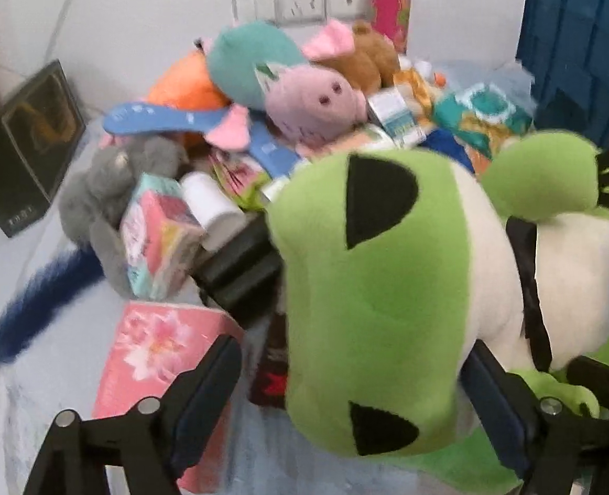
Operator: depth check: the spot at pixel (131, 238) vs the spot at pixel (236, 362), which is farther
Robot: the spot at pixel (131, 238)
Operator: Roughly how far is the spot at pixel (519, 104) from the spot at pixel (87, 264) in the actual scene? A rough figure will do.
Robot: 67 centimeters
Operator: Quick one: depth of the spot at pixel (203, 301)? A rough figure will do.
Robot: 25 centimeters
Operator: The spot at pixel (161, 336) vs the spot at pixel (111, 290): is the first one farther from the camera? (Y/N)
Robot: N
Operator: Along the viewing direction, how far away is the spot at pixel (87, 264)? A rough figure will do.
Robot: 28 centimeters
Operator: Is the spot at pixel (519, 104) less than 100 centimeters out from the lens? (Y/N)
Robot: Y
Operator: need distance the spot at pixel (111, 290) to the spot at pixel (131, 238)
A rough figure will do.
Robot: 7 centimeters
